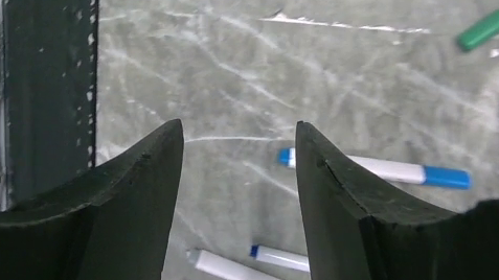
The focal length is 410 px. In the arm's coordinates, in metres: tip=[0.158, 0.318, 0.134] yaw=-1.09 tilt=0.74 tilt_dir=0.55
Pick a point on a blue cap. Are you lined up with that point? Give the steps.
Blue cap: at (439, 177)
Spot straight below the gripper: (257, 83)
Error right in the image ~ 0.118 m
Error up in the image ~ -0.059 m
Image right, in the arm's axes = (cos(yaw), sin(yaw)) = (cos(-1.09), sin(-1.09)) = (0.462, -0.887)
Image up, in the arm's axes = (-sin(yaw), cos(yaw)) = (0.887, 0.462)
Move = error right * image right + error up * image up = 0.118 * (0.462, -0.887) + (-0.059) * (0.887, 0.462) = (0.002, -0.132) m
Goal = tip + move = (0.158, 0.318) + (0.002, -0.132) = (0.160, 0.186) m
Length of the move = sqrt(0.002**2 + (-0.132)**2) = 0.132 m
Lined up (within 0.02 m)? 0.132 >= 0.02, so no
